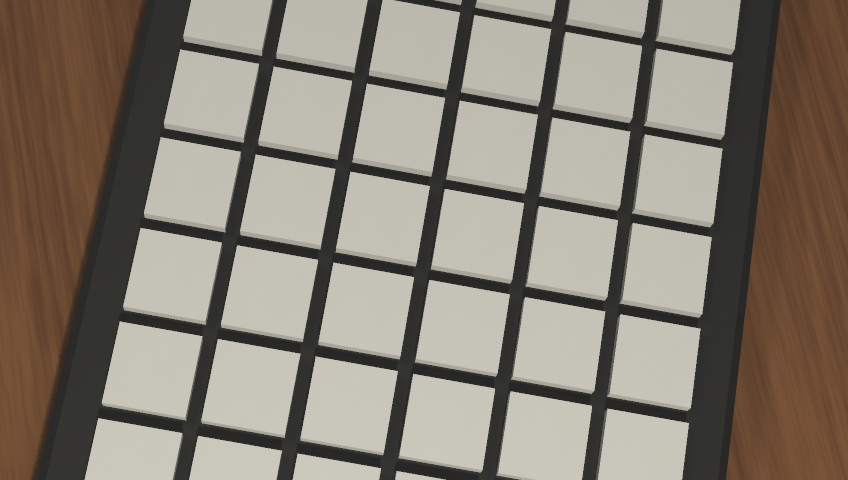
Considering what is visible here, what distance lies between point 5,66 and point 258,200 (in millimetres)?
65

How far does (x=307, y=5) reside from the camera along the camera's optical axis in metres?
0.357

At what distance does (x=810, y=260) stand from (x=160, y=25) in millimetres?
143

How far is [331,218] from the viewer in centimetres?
34.8

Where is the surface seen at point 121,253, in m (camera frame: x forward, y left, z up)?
(0.343, 0.059, -0.003)

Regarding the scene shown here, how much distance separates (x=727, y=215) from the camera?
35.5 cm

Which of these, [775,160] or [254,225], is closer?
[254,225]

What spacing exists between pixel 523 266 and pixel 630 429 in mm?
38

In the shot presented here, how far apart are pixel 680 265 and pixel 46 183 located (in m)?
0.130

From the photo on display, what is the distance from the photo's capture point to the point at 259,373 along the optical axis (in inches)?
13.19

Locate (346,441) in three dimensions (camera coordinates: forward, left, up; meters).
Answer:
(0.333, 0.015, -0.038)

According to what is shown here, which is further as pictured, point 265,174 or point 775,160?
point 775,160

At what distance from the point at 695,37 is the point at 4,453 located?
0.532 feet

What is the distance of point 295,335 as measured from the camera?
0.338 metres

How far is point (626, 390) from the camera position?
1.114ft

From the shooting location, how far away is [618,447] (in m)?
0.336

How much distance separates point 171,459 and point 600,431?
82 millimetres

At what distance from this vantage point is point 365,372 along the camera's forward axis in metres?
0.337

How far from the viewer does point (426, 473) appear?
0.335 m

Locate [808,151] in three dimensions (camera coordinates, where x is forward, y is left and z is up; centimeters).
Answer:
(37.5, -8.2, 1.9)
